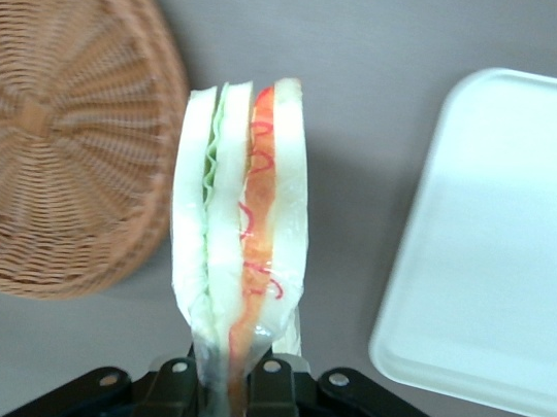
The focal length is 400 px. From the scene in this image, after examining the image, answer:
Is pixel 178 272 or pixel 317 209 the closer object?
pixel 178 272

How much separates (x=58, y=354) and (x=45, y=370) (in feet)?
0.091

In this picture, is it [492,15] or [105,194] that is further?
[105,194]

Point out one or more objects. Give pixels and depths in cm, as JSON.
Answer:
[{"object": "sandwich", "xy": [239, 252], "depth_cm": 13.1}]

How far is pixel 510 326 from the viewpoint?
334 millimetres

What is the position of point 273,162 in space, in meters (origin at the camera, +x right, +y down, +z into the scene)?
(-0.002, -0.017, 0.145)

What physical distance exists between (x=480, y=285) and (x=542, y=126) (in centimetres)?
13.0

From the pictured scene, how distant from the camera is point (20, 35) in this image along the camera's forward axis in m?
0.312

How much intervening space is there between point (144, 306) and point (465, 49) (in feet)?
1.131

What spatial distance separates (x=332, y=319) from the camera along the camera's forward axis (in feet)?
1.169

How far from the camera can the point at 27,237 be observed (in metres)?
0.363

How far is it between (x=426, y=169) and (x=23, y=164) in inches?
13.33

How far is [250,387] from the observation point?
10.7 cm

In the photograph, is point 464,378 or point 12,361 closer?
point 464,378

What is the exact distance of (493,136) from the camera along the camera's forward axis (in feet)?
0.969

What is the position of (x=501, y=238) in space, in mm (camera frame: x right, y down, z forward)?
(174, 23, 315)

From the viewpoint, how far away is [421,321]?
1.124 ft

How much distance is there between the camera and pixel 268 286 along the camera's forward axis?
0.128 m
